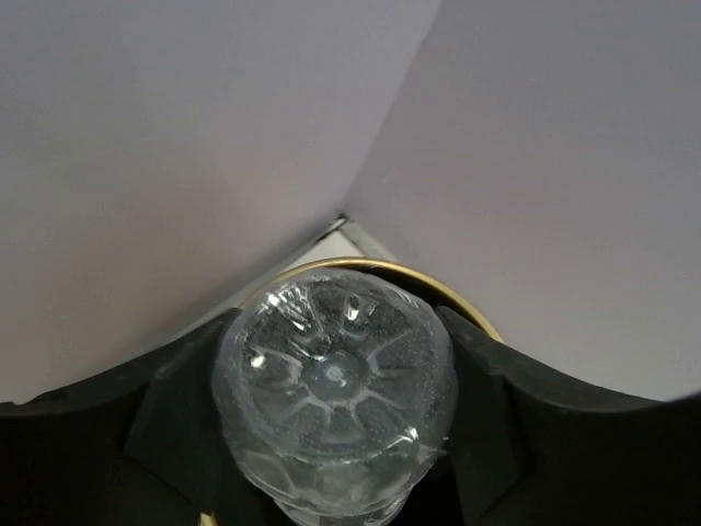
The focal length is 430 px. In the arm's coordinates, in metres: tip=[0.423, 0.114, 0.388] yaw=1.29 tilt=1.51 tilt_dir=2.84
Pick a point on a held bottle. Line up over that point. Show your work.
Held bottle: at (331, 384)
Spot straight below the gripper: (336, 315)
Error right in the picture ≈ -0.004 m
Error up in the picture ≈ -0.027 m
Picture right, in the arm's axes = (cos(yaw), sin(yaw)) = (cos(1.29), sin(1.29)) = (0.277, 0.961)
Picture up, in the arm's axes = (-sin(yaw), cos(yaw)) = (-0.961, 0.277)
Move = error right × picture right + error up × picture up = -0.004 × (0.277, 0.961) + (-0.027) × (-0.961, 0.277) = (0.025, -0.011) m
Goal = tip + move = (0.423, 0.114) + (0.025, -0.011) = (0.448, 0.103) m
Length of the move = √(0.025² + (-0.011)²) = 0.027 m
Lined up to begin with (within 0.02 m)? 0.027 ≥ 0.02, so no
